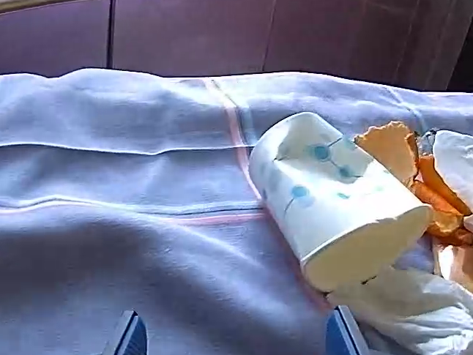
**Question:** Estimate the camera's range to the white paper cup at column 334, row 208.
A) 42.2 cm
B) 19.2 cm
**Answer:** B

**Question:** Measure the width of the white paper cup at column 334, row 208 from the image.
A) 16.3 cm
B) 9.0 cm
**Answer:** B

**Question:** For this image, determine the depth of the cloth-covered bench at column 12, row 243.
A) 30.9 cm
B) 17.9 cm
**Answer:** B

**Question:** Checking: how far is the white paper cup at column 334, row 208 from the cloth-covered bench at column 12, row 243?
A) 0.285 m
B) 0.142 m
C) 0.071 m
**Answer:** B

